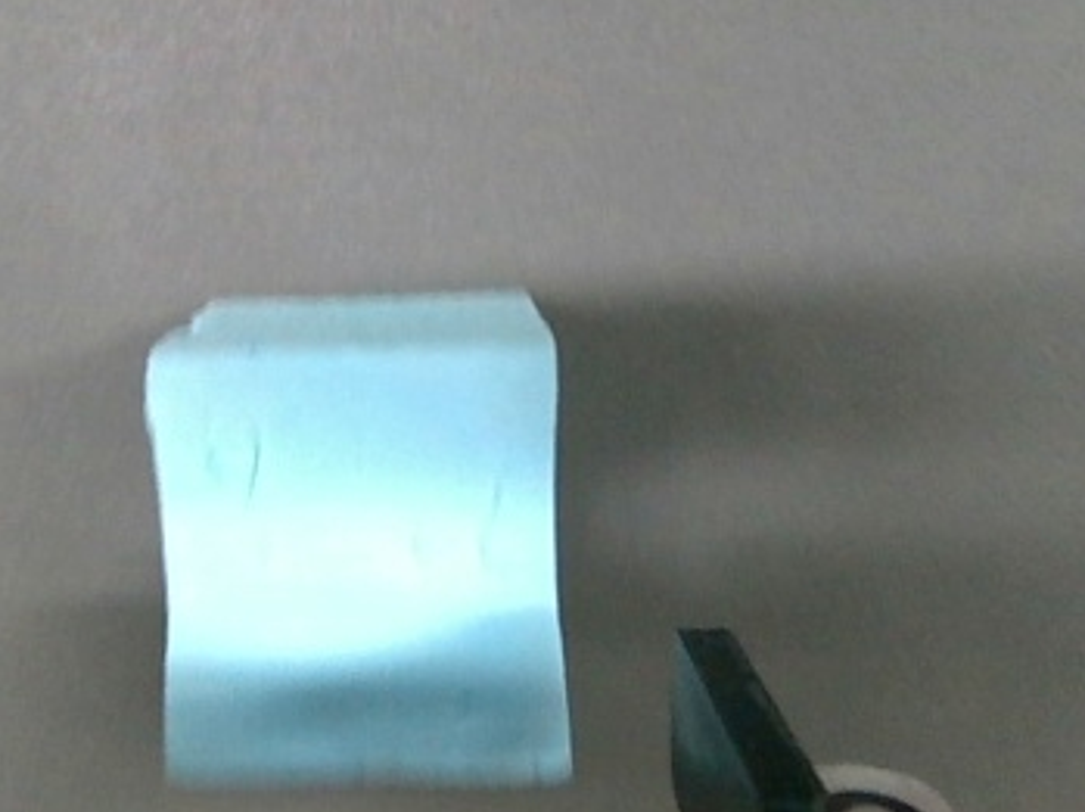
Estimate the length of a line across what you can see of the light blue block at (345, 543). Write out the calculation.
True size ≈ 5.5 cm
Endpoints: (165, 550), (553, 535)
Apparent size = √((553 − 165)² + (550 − 535)²) = 388 px
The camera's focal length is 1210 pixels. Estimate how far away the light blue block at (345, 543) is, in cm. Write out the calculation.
Distance from the camera = focal length × true size ÷ apparent size = 1210 × 5.5 ÷ 388 = 17.2 cm
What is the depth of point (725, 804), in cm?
12.6
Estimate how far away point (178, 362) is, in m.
0.167
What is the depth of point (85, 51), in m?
0.221
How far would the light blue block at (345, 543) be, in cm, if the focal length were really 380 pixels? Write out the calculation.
Distance from the camera = focal length × true size ÷ apparent size = 380 × 5.5 ÷ 388 = 5.4 cm
